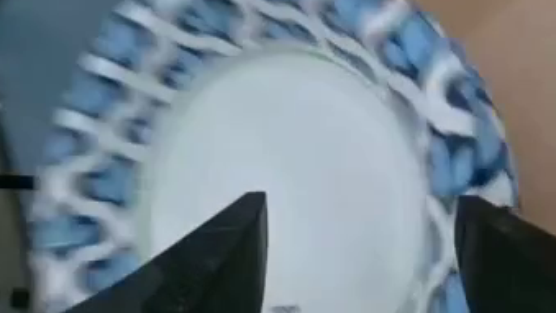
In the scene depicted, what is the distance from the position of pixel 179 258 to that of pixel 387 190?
0.117m

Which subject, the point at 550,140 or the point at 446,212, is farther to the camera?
the point at 550,140

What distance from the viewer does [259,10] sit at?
19.0cm

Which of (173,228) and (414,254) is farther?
(173,228)

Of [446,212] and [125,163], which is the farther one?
[125,163]

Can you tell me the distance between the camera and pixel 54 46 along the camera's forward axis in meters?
0.444

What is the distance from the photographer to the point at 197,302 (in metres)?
0.065

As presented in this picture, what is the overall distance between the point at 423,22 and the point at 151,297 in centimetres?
11.2

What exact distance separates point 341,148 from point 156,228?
9.2cm

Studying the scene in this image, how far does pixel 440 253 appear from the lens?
14.2 cm

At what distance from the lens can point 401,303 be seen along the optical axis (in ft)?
0.558

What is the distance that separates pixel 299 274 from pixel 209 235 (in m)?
0.122

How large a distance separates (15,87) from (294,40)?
37.0cm

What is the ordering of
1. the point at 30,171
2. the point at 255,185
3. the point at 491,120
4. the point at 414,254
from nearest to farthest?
the point at 491,120 < the point at 414,254 < the point at 255,185 < the point at 30,171

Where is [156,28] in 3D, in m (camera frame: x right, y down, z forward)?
(-0.047, -0.050, 0.205)

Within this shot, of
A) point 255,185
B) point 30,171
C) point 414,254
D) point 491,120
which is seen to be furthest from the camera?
point 30,171

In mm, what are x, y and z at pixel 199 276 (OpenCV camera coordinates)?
(-10, 16, 71)

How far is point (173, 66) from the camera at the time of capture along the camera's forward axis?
0.710ft

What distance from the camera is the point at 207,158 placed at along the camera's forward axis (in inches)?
8.85

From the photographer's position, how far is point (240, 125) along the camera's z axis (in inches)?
8.54

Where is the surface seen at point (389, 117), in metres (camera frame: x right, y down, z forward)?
(0.038, -0.013, 0.177)

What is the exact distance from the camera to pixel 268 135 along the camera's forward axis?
210 millimetres

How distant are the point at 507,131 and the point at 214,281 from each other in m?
0.144
